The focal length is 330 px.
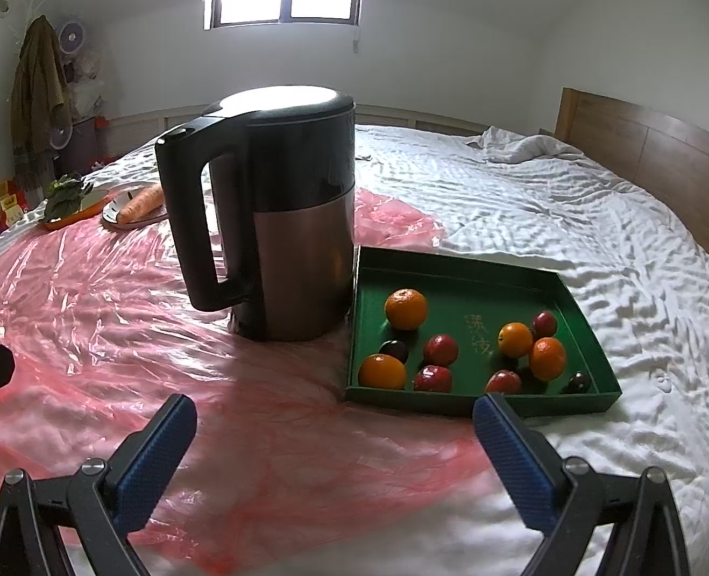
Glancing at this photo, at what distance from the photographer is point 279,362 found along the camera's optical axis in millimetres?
293

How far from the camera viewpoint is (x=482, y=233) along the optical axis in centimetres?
56.1

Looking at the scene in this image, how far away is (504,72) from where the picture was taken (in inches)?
64.27

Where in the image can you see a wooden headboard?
[667,164]

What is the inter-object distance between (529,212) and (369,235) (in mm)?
449

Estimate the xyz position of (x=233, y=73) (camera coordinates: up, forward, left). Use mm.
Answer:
(1329, 1621, 716)

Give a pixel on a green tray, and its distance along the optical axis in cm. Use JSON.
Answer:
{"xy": [468, 266], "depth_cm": 42.9}

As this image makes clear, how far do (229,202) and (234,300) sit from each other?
83 mm

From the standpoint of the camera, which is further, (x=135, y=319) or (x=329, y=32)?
(x=329, y=32)

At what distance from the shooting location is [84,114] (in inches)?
55.16

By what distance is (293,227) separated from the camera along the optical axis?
260mm

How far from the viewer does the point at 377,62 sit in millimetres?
1632

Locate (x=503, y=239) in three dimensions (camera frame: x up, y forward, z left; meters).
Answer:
(0.087, 0.545, -0.266)

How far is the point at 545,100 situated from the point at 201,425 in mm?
2283

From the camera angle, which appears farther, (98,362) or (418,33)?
(418,33)

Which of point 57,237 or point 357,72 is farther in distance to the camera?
point 357,72

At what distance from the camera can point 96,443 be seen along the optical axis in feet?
0.556

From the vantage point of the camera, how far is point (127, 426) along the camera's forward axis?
0.193 metres

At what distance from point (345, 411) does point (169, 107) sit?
7.447 feet

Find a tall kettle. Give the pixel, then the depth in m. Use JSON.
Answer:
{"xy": [285, 218], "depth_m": 0.252}
